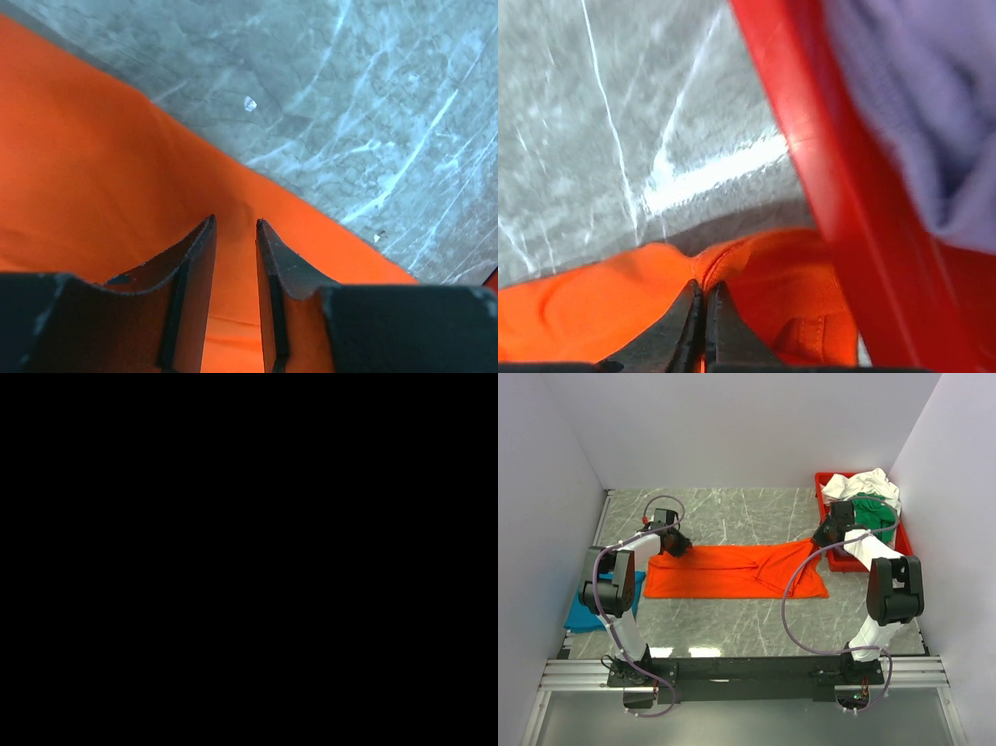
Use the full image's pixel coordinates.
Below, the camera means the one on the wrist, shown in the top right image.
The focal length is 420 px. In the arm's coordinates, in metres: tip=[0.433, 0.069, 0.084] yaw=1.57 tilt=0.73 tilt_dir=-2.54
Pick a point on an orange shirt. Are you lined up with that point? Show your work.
Orange shirt: at (586, 300)
Spot straight below the gripper: (738, 267)
Error right in the picture ≈ -0.122 m
Error up in the picture ≈ -0.053 m
Picture right, in the arm's axes = (cos(yaw), sin(yaw)) = (cos(1.57), sin(1.57)) = (0.001, 1.000)
Picture up, in the arm's axes = (-sin(yaw), cos(yaw)) = (-1.000, 0.001)
Move = error right · picture right + error up · picture up = -0.122 · (0.001, 1.000) + (-0.053) · (-1.000, 0.001) = (0.053, -0.122) m
Goal = tip + move = (0.433, 0.069) + (0.053, -0.122) = (0.486, -0.053) m
Distance to move = √(0.053² + (-0.122)²) = 0.133 m
Lined up (within 0.02 m)? 0.133 ≥ 0.02, so no
